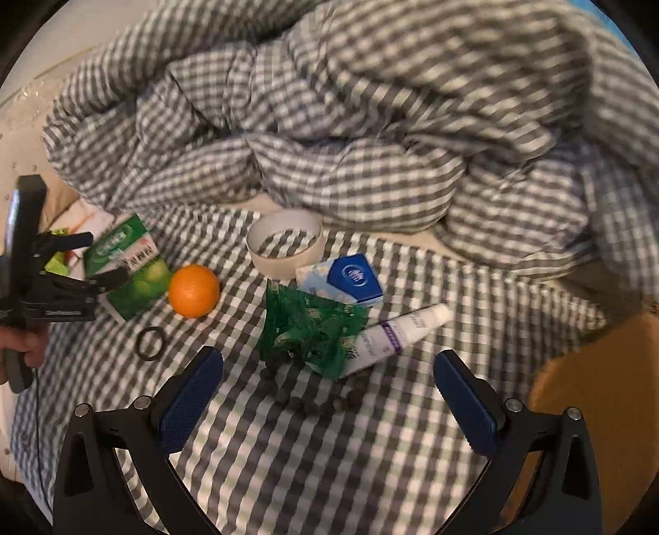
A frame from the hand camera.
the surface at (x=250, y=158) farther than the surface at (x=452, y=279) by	4.4 cm
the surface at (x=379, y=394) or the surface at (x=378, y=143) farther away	the surface at (x=378, y=143)
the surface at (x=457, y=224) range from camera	26.4 cm
